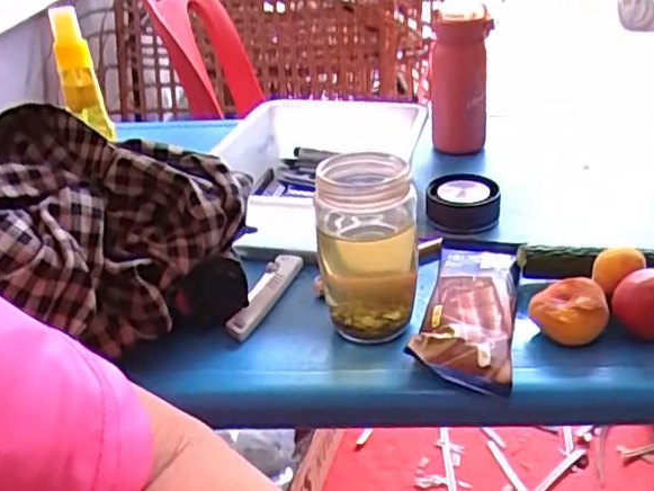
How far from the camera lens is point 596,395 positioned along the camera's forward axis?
0.49 m

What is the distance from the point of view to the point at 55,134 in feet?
1.83

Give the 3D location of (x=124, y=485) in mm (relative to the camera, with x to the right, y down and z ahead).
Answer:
(-65, 78, 233)

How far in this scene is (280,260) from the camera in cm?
63.0

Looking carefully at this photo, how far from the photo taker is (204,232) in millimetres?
519

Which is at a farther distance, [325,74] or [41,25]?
[325,74]

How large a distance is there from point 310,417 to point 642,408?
0.780ft

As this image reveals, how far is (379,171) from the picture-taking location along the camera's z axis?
505 mm

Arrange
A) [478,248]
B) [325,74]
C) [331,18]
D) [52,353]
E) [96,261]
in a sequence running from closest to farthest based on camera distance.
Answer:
1. [52,353]
2. [96,261]
3. [478,248]
4. [331,18]
5. [325,74]

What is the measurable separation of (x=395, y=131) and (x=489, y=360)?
33.9 cm

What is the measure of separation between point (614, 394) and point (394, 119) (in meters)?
0.37

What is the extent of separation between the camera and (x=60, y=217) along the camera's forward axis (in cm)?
49.7

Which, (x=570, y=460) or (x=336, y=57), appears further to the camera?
(x=336, y=57)

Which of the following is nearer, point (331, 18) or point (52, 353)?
point (52, 353)

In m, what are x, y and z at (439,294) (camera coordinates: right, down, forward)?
(0.091, 0.039, 0.564)

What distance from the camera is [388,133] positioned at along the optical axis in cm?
77.1

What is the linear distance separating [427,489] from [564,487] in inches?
7.58

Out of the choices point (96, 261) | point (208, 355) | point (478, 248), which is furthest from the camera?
point (478, 248)

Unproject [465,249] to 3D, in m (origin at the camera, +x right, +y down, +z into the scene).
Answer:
(0.128, 0.004, 0.644)

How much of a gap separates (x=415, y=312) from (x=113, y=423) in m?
0.37

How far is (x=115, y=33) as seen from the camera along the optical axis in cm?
147.5

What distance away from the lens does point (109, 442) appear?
23.4cm

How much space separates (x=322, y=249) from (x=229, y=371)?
0.12 metres
